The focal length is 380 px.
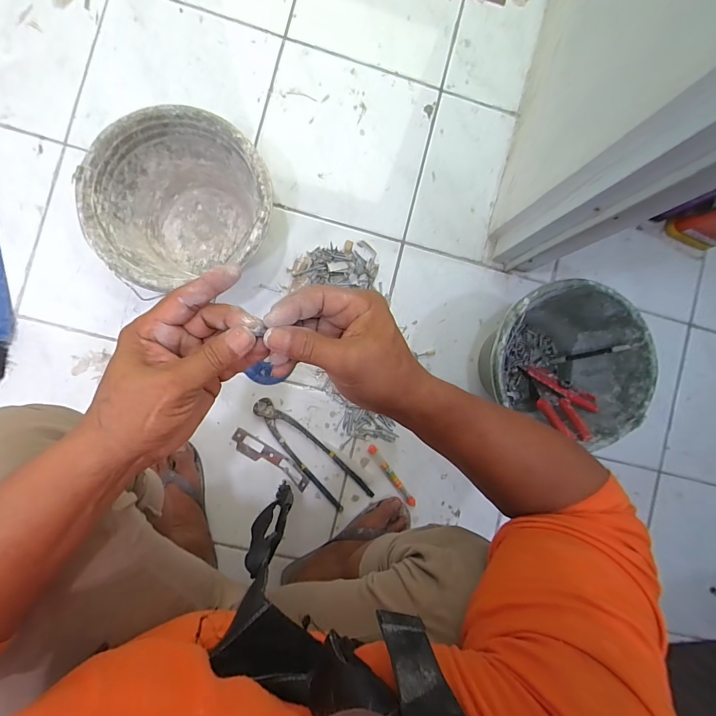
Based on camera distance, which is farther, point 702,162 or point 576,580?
point 702,162

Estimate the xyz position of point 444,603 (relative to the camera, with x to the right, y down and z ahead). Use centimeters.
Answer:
(7.1, 20.3, 31.1)

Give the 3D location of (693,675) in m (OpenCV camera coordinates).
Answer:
(0.600, 0.568, 0.672)

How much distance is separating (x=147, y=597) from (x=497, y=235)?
27.98 inches

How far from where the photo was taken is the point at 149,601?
0.357 meters

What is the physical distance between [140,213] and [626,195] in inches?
26.25

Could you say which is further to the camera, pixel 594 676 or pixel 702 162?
pixel 702 162

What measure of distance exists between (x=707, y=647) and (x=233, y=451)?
3.214 feet

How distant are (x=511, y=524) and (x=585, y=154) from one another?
44.0 cm

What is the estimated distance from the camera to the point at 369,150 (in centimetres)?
68.4

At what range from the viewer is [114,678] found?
221 mm

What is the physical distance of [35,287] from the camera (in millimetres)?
618

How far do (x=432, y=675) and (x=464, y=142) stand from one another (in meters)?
0.770

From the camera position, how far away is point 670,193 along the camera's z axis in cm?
39.0

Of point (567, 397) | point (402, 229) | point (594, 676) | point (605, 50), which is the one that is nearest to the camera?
point (594, 676)

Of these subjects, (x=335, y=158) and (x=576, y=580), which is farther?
(x=335, y=158)

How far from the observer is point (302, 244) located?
665 millimetres

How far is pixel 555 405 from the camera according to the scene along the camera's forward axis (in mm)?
608

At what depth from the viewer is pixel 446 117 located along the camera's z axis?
69.4 centimetres

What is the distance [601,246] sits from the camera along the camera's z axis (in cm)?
70.7

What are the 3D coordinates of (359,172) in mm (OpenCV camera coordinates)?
(3, -338, 681)

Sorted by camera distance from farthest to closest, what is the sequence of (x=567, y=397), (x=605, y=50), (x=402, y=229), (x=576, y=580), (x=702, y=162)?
(x=402, y=229) → (x=567, y=397) → (x=605, y=50) → (x=702, y=162) → (x=576, y=580)

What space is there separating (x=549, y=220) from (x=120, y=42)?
0.758 metres
